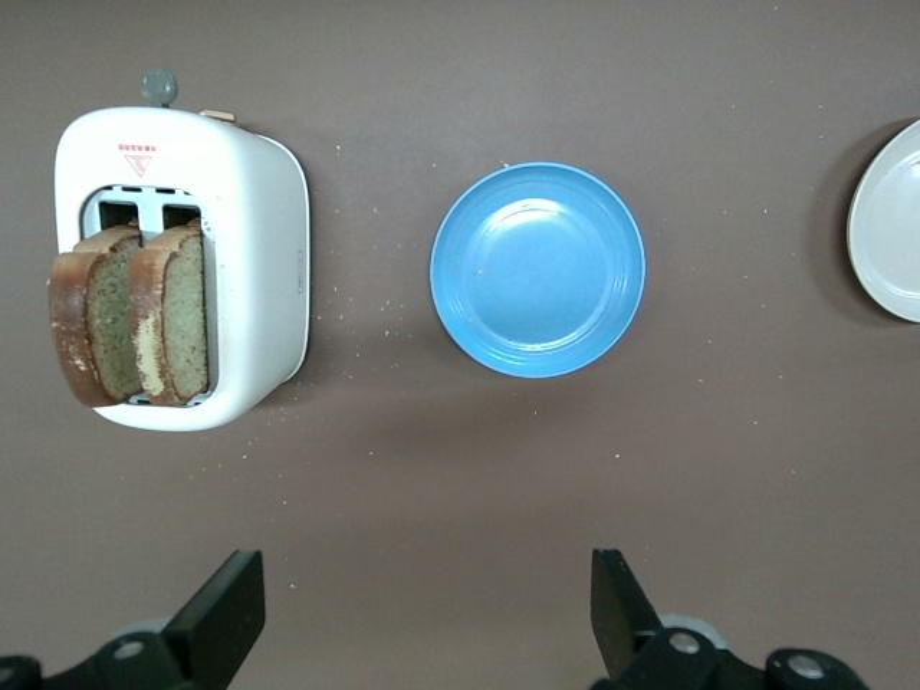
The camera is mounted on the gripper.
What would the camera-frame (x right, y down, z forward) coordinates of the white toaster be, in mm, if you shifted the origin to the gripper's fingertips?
(-187, -182, 192)
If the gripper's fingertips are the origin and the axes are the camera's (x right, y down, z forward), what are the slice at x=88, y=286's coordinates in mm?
(-205, -99, 151)
